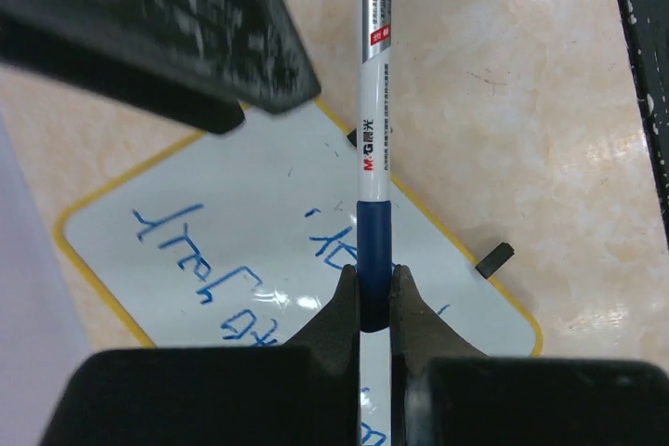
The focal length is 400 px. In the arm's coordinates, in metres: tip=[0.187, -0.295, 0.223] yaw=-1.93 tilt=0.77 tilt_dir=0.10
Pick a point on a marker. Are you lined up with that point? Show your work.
Marker: at (374, 232)
Where the gripper would land if lowered straight down: (478, 201)
Gap right in the picture ≈ 0.007 m (as if seen from straight overhead; perspective puts the point's pixel left of the landing spot)
Gap up in the picture ≈ 0.021 m (as if seen from straight overhead; perspective puts the point's pixel below the landing spot)
Picture right, in the arm's axes = (cos(yaw), sin(yaw)) = (cos(-1.93), sin(-1.93)) = (-0.352, -0.936)
Picture up, in the arm's axes = (-sin(yaw), cos(yaw)) = (0.936, -0.352)
Move = gap right × picture right + gap up × picture up = 0.007 × (-0.352, -0.936) + 0.021 × (0.936, -0.352) = (0.017, -0.014) m
New position = tip + move = (0.187, -0.295) + (0.017, -0.014) = (0.204, -0.309) m
Distance to move = √(0.017² + (-0.014)²) = 0.022 m
Lined up (within 0.02 m)? 0.022 ≥ 0.02, so no
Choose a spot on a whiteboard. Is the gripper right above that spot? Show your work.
Whiteboard: at (213, 242)
Where the gripper would land if lowered straight down: (478, 201)
Gap right in the picture ≈ -0.154 m
Gap up in the picture ≈ -0.018 m
Picture right, in the arm's axes = (cos(yaw), sin(yaw)) = (cos(-1.93), sin(-1.93)) = (-0.352, -0.936)
Picture up, in the arm's axes = (-sin(yaw), cos(yaw)) = (0.936, -0.352)
Move = gap right × picture right + gap up × picture up = -0.154 × (-0.352, -0.936) + (-0.018) × (0.936, -0.352) = (0.037, 0.150) m
New position = tip + move = (0.187, -0.295) + (0.037, 0.150) = (0.224, -0.145) m
Distance to move = √(0.037² + 0.150²) = 0.154 m
Lined up (within 0.02 m)? 0.154 ≥ 0.02, so no
